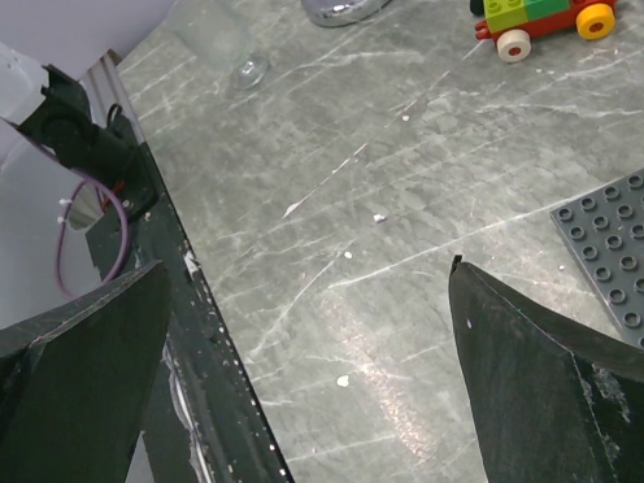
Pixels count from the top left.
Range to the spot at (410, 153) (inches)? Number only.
18.0
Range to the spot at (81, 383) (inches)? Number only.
3.9
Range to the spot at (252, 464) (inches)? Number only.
16.2
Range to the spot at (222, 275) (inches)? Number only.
20.2
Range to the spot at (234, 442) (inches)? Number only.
16.9
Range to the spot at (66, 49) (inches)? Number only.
32.3
